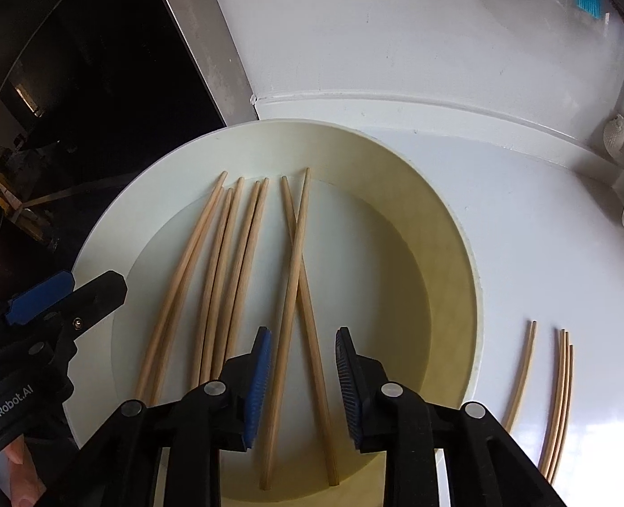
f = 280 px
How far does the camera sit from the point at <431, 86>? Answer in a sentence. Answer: Along the camera's viewing axis, the point at <431, 86> is 0.241 m out.
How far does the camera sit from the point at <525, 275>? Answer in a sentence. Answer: Along the camera's viewing axis, the point at <525, 275> is 0.185 m out.
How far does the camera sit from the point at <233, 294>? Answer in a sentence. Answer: Along the camera's viewing axis, the point at <233, 294> is 0.187 m out.
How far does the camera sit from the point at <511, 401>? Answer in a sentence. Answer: Along the camera's viewing axis, the point at <511, 401> is 0.141 m out.
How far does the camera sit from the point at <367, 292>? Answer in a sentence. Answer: Along the camera's viewing axis, the point at <367, 292> is 0.178 m out.
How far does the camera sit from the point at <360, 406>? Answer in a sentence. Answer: Along the camera's viewing axis, the point at <360, 406> is 0.071 m out.
